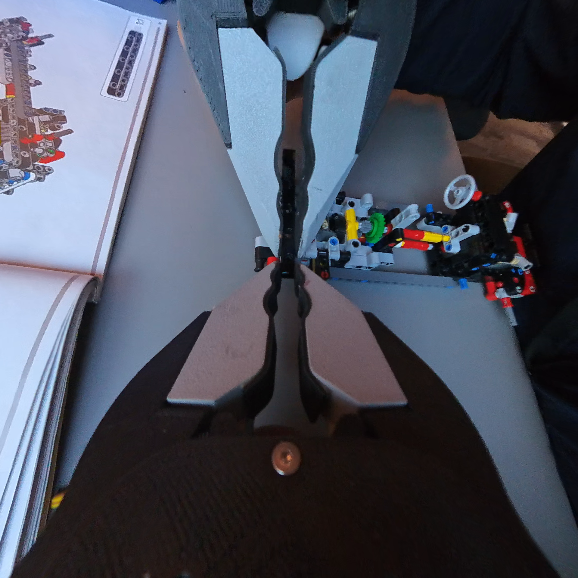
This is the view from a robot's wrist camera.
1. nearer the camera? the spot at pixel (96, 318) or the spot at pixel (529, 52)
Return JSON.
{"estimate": "spot at pixel (96, 318)"}
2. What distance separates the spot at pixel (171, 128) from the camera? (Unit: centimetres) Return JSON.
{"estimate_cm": 19.1}
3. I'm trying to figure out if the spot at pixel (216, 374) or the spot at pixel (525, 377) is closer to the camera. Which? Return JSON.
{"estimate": "spot at pixel (216, 374)"}
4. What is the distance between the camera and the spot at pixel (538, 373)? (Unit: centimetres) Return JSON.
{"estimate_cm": 19.7}
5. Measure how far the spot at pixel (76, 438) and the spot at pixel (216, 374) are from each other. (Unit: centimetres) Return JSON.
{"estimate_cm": 10.1}
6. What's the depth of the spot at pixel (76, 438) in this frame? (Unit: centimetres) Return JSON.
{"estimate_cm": 11.5}
